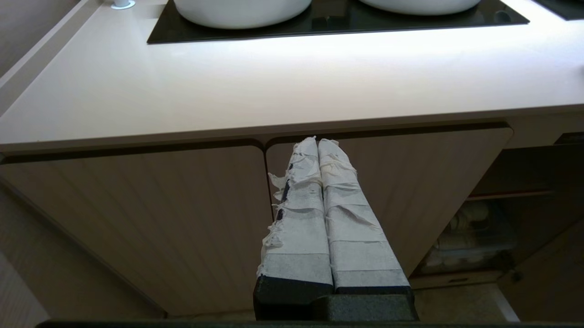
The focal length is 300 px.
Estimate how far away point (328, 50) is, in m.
0.589
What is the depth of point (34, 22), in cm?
63.9
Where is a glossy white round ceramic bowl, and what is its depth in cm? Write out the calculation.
Position in the image: (220, 14)
Endpoints: (180, 14), (298, 14)
Span in the image = 298 - 180 = 118 px
Actual span ~ 26.6 cm
Distance = focal length * actual span / span in the image = 300 * 26.6 / 118 = 67.6 cm
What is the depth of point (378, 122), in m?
0.455
